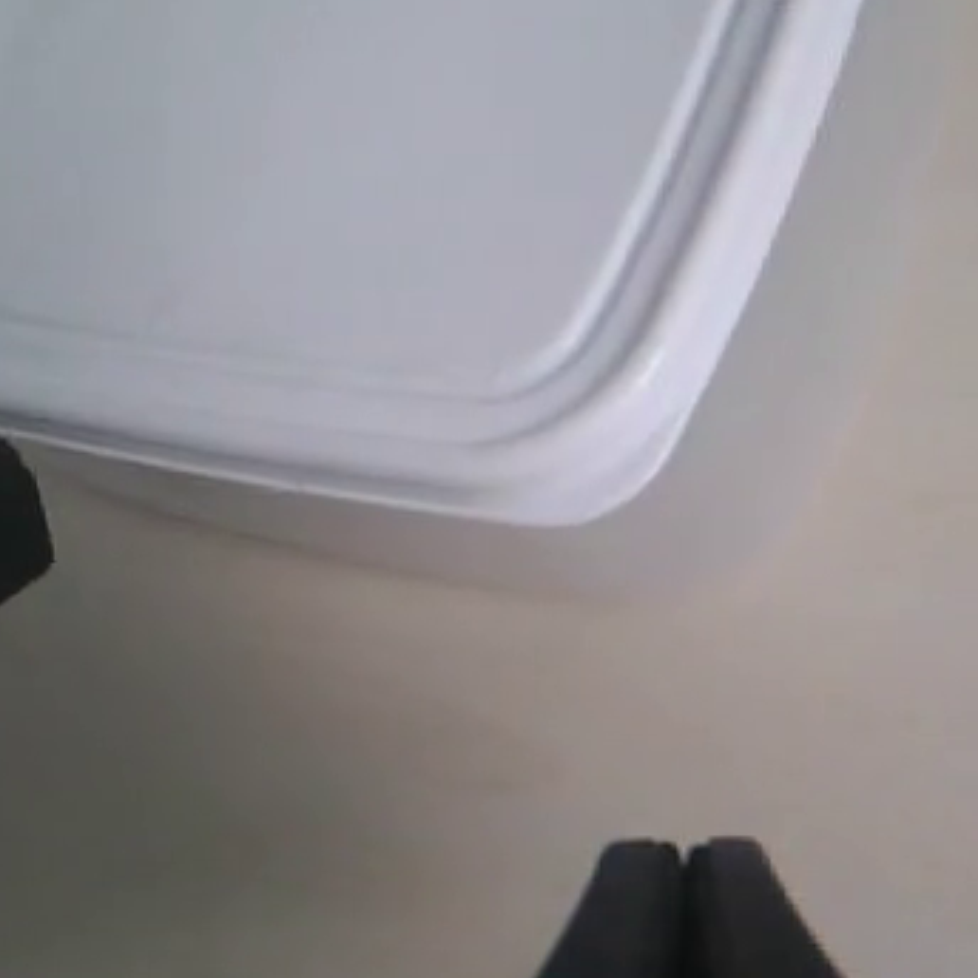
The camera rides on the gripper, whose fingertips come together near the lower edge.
Is the white container @ [459, 254] on the gripper's right or left side? Reply in plain English.
It's left for the white container @ [459, 254].
How far is the white container @ [459, 254] beyond where the jaws currently end, along the gripper axis? Report lengths in metres. Reply in plain English.
The white container @ [459, 254] is 0.088 m ahead.
